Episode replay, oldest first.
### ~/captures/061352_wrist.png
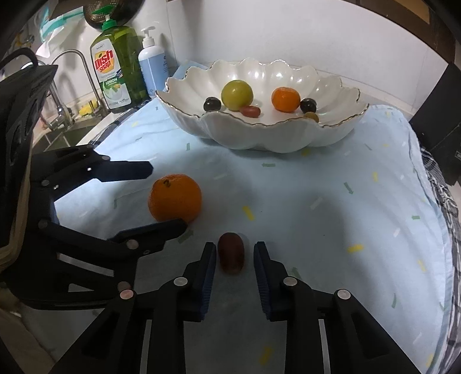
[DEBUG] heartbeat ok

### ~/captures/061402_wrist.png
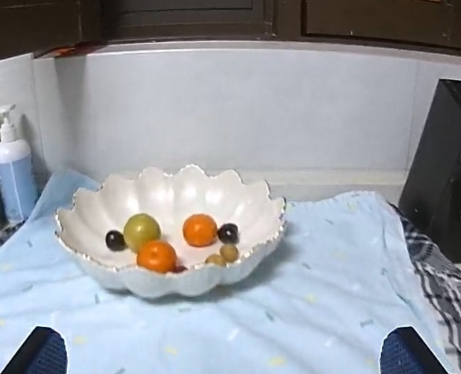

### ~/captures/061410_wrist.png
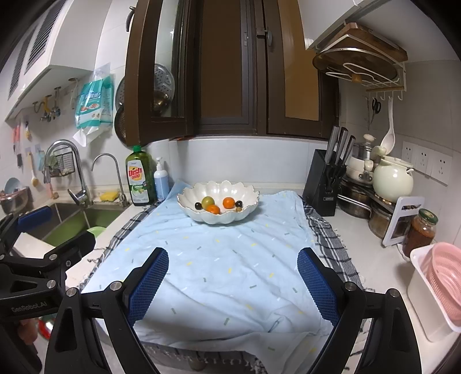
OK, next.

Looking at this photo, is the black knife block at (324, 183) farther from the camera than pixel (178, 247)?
Yes.
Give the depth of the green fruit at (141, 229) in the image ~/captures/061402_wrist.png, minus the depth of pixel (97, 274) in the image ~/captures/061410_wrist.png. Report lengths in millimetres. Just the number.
213
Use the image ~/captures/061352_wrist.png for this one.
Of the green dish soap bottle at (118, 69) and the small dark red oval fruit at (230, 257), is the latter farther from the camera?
No.
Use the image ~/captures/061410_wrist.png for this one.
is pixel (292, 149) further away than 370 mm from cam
Yes.
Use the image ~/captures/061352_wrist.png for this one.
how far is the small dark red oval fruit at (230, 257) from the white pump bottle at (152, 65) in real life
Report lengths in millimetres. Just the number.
400
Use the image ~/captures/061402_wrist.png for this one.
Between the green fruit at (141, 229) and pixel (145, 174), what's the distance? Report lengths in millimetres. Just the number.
139
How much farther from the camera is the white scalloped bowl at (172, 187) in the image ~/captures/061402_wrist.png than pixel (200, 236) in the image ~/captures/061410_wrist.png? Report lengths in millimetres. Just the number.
154
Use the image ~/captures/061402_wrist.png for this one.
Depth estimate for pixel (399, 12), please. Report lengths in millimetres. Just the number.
646
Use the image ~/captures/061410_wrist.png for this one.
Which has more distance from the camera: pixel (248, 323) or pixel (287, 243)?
pixel (287, 243)
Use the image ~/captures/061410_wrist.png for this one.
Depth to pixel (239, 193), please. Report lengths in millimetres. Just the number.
697
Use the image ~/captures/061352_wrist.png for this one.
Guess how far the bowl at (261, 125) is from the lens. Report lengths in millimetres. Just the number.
136
